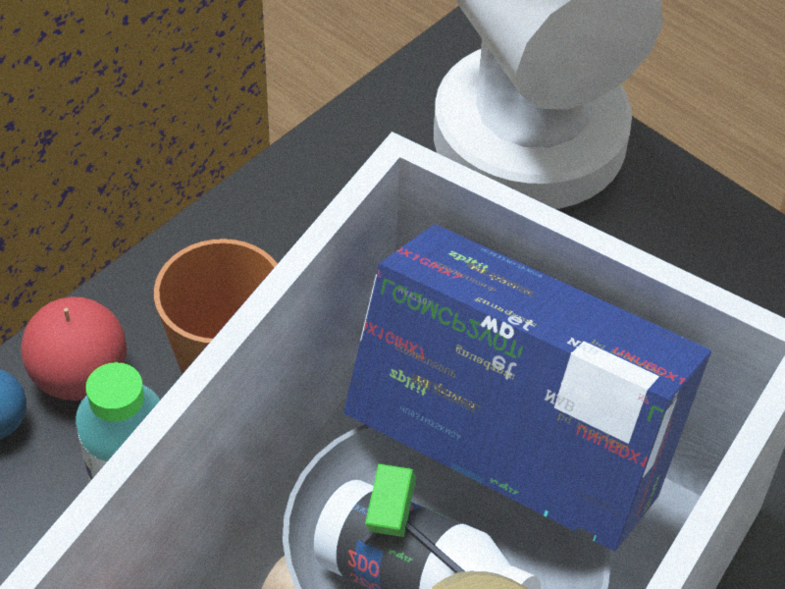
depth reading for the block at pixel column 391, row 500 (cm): 84.9
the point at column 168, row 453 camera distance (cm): 83.0
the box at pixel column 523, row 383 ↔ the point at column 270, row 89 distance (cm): 139.0
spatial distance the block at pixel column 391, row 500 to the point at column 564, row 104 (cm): 32.6
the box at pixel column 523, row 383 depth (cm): 86.1
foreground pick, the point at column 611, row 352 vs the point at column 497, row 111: point at column 611, row 352
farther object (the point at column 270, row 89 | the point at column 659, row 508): point at column 270, row 89
